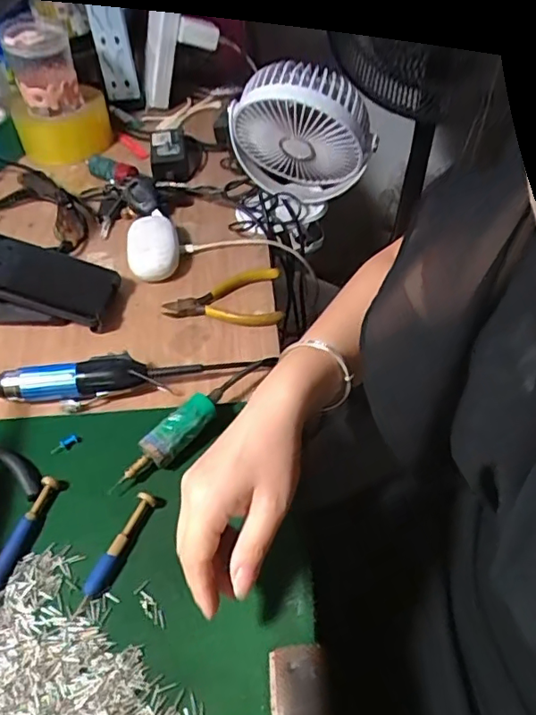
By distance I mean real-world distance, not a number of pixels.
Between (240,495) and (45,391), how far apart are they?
252 millimetres

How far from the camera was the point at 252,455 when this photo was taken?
1.064ft

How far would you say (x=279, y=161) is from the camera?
25.92 inches

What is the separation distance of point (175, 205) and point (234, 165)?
0.107m

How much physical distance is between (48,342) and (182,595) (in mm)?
300

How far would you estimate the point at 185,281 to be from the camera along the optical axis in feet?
2.003

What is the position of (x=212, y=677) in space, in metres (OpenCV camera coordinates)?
(-0.035, 0.203, 0.350)

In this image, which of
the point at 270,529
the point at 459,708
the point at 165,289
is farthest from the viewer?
the point at 165,289

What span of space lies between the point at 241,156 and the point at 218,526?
46.9cm

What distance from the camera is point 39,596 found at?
1.262 feet

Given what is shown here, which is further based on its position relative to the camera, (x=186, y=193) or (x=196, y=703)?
(x=186, y=193)

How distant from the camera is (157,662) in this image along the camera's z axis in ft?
1.168

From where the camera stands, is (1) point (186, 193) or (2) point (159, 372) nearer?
(2) point (159, 372)

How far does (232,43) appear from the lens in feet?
2.788

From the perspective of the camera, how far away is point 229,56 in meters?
0.882

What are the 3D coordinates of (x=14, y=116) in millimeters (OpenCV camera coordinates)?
(-379, -361, 830)

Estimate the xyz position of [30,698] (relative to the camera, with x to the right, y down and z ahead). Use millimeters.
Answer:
(-147, 212, 344)

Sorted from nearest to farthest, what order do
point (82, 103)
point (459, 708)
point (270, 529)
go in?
point (270, 529) < point (459, 708) < point (82, 103)

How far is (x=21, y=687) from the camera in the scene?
1.141 feet

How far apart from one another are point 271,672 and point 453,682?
18.5 centimetres

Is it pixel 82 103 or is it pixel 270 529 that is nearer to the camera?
pixel 270 529

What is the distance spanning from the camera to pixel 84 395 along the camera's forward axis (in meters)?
0.492

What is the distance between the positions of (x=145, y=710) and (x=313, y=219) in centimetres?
52.8
